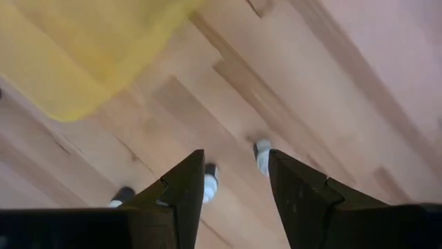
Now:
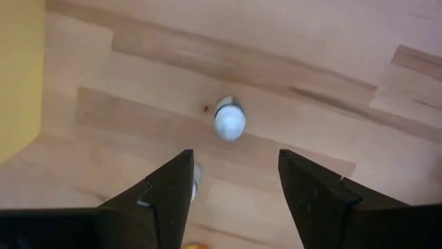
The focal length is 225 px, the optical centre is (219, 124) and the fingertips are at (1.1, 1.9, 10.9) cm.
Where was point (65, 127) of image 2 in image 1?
[143, 96]
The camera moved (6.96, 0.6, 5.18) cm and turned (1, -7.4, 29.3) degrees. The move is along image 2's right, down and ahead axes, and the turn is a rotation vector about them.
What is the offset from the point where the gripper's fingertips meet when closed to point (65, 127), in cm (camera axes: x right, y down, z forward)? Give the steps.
Match in image 1: (143, 96)
Lens distortion: small
Corrected for the turn = (143, 96) rotated by (-1, 7.4, -29.3) degrees = (170, 133)
Disparity in x = 170 - 65 = 105 px
Pixels from centre = 170 - 219 = -49 px
Depth = (focal length × move right - pixels from centre × move ahead) / disparity = (225 × 6.96 - (-49) × 5.18) / 105 = (1566 - (-253.82)) / 105 = 1819.82 / 105 = 17.3 cm
Right of the camera ≈ -12.0 cm
Down from the camera ≈ 0.3 cm
Offset = (right, down, depth) - fingertips = (-12.0, 0.3, 17.3) - (1.1, 1.9, 10.9) = (-13.1, -1.6, 6.4) cm
Is that point where the fingertips would close? no
